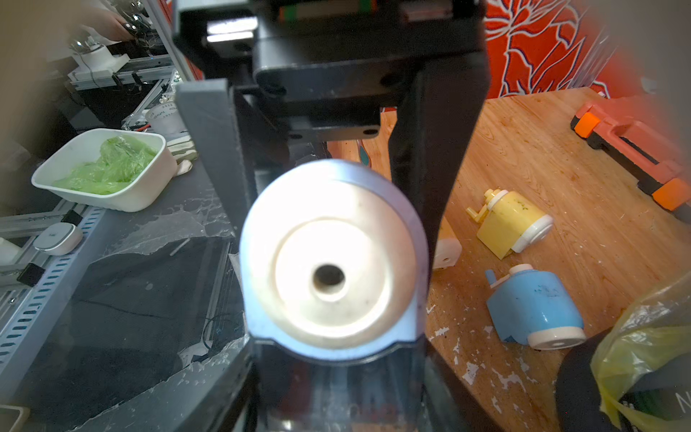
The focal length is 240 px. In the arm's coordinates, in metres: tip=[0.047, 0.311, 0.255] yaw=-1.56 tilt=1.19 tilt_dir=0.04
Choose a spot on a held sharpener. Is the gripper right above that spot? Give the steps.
Held sharpener: pixel (330, 258)
Going straight down, the gripper lands at: (339, 348)
Error right in the picture: about 0.001 m
Error up in the picture: about 0.006 m
Picture right, in the arm's axes = (cos(yaw), sin(yaw)) = (cos(-1.56), sin(-1.56)) = (0.011, -1.000)
Picture up, in the arm's axes = (-sin(yaw), cos(yaw)) = (1.000, 0.011)
Move = error right * picture right + error up * picture up = 0.001 * (0.011, -1.000) + 0.006 * (1.000, 0.011) = (0.006, -0.001) m
Goal = tip + move = (0.047, 0.311) + (0.006, -0.001) = (0.053, 0.310) m
Length of the move = sqrt(0.006^2 + (-0.001)^2) = 0.006 m
Lined up (within 0.02 m)? 0.006 < 0.02, so yes
